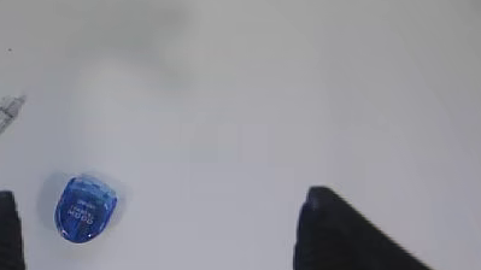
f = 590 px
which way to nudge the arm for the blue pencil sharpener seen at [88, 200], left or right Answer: left
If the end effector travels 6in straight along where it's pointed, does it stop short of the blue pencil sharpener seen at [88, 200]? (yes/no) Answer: yes
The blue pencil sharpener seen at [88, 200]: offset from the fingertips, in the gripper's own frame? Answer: 1.6in to the left, 6.5in down and 9.1in forward
